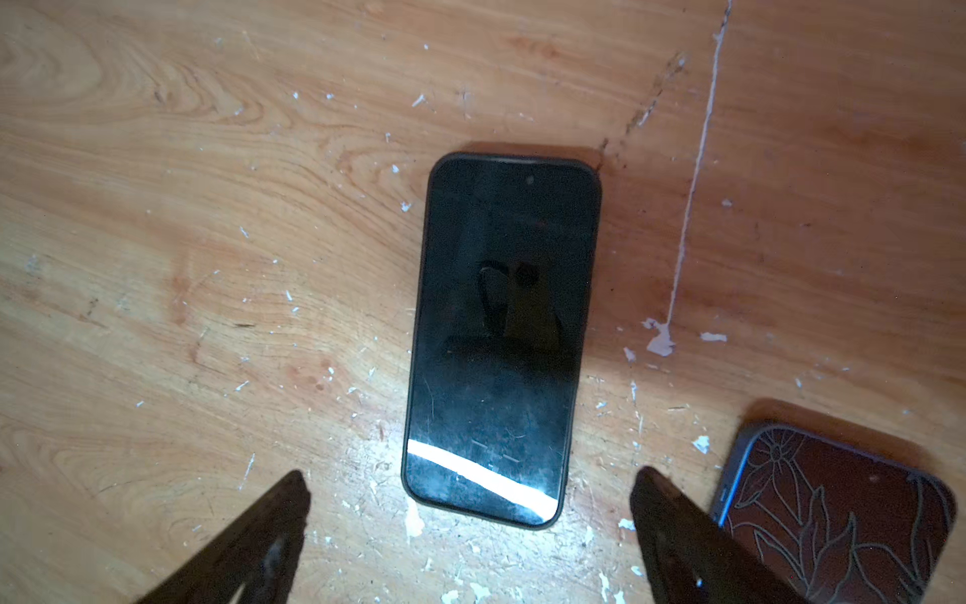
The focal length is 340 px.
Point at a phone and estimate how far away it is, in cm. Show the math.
Position in the image: (511, 210)
Opposite edges: (477, 515), (518, 156)
Span in pixels = sqrt((518 - 477)**2 + (515 - 156)**2) = 361 px
Physical span ~ 15.1 cm
Distance = focal length * physical span / span in pixels = 340 * 15.1 / 361 = 14.2 cm
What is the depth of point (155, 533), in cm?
19.3
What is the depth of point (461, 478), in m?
0.155
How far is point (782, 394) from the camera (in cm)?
14.1
